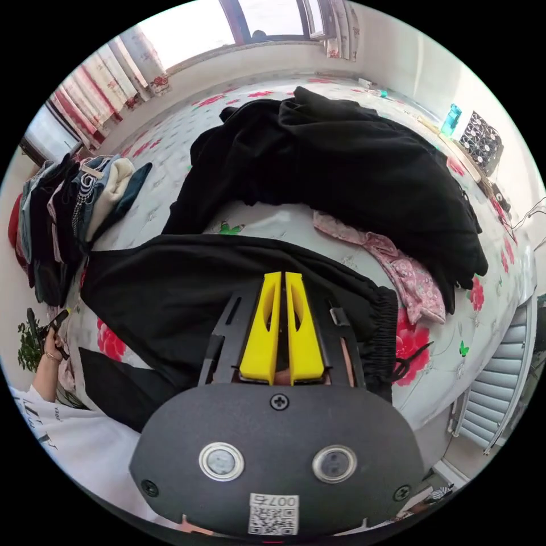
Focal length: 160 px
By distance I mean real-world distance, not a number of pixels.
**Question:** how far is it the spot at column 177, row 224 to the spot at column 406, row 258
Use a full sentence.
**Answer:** The distance separating the spot at column 177, row 224 and the spot at column 406, row 258 is roughly 39.5 cm.

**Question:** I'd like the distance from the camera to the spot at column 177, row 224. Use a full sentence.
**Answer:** The camera sees the spot at column 177, row 224 at a depth of 24.9 cm.

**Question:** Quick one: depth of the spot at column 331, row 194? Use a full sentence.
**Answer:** In camera coordinates, the spot at column 331, row 194 has a depth of 21.4 cm.

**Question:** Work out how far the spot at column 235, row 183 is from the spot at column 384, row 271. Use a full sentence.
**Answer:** The 3D distance between the spot at column 235, row 183 and the spot at column 384, row 271 comes to 28.3 cm.

